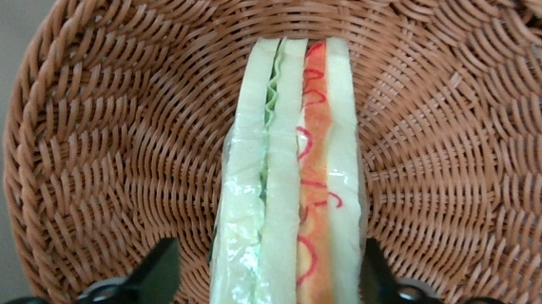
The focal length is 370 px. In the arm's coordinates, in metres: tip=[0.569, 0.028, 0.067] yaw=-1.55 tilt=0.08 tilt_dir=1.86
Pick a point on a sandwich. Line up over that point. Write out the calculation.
Sandwich: pixel (291, 182)
Where the gripper would land: (271, 249)
Error right in the picture ≈ 0.012 m
Error up in the picture ≈ 0.039 m
Picture right, in the arm's axes = (cos(yaw), sin(yaw)) = (cos(-1.55), sin(-1.55)) = (0.021, -1.000)
Picture up, in the arm's axes = (-sin(yaw), cos(yaw)) = (1.000, 0.021)
Move = error right × picture right + error up × picture up = 0.012 × (0.021, -1.000) + 0.039 × (1.000, 0.021) = (0.039, -0.011) m
Goal = tip + move = (0.569, 0.028) + (0.039, -0.011) = (0.608, 0.017) m
Length of the move = √(0.039² + (-0.011)²) = 0.041 m
Lined up already (within 0.02 m)? 0.041 ≥ 0.02, so no
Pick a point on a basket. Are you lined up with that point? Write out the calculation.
Basket: pixel (117, 136)
Where the gripper would land: (271, 249)
Error right in the picture ≈ -0.095 m
Error up in the picture ≈ 0.041 m
Picture right, in the arm's axes = (cos(yaw), sin(yaw)) = (cos(-1.55), sin(-1.55)) = (0.021, -1.000)
Picture up, in the arm's axes = (-sin(yaw), cos(yaw)) = (1.000, 0.021)
Move = error right × picture right + error up × picture up = -0.095 × (0.021, -1.000) + 0.041 × (1.000, 0.021) = (0.039, 0.096) m
Goal = tip + move = (0.569, 0.028) + (0.039, 0.096) = (0.608, 0.124) m
Length of the move = √(0.039² + 0.096²) = 0.104 m
Lined up (within 0.02 m)? 0.104 ≥ 0.02, so no
